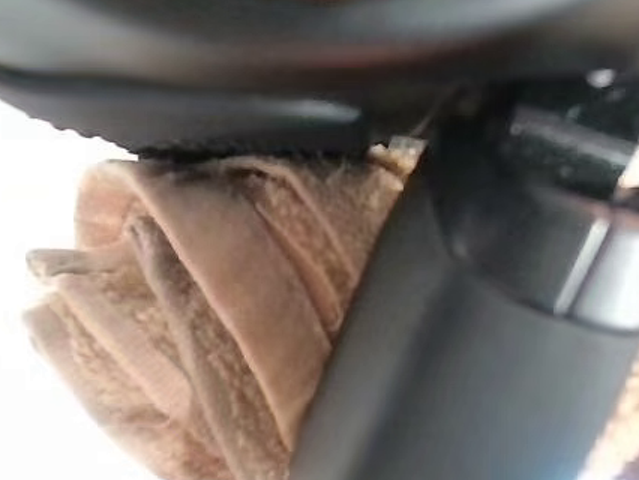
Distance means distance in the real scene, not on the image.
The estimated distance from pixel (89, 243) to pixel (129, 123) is 4.1 centimeters.
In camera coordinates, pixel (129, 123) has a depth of 6.4 centimeters.
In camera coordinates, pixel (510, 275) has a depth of 5.0 centimeters.
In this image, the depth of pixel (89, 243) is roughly 9.4 centimeters.
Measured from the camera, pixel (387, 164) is 7.5 centimeters away.
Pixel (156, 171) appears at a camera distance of 7.6 centimeters.
